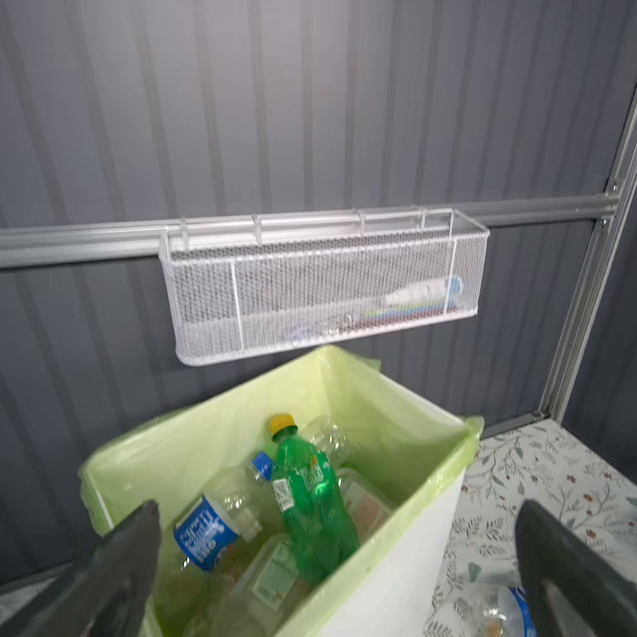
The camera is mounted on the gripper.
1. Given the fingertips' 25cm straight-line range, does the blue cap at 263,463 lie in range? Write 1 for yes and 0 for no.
0
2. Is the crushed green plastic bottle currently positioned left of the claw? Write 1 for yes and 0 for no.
1
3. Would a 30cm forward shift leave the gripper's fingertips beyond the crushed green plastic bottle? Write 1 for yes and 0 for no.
1
